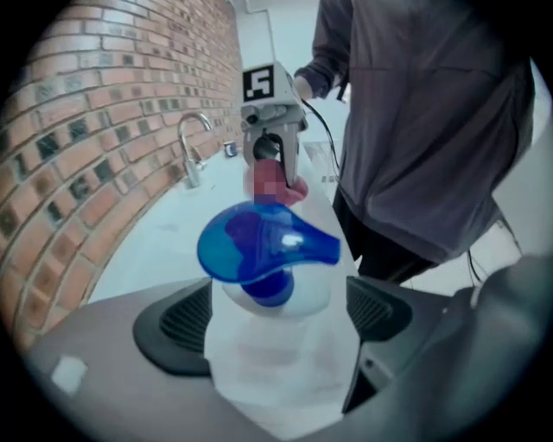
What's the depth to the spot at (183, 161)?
~389 millimetres.
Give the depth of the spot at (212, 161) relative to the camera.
~621 millimetres.
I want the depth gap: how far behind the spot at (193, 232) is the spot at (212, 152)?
~367 millimetres.
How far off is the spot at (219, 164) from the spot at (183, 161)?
~257 millimetres.
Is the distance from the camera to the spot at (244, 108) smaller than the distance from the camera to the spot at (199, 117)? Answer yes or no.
Yes.
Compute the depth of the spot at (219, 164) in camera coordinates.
~630 millimetres.
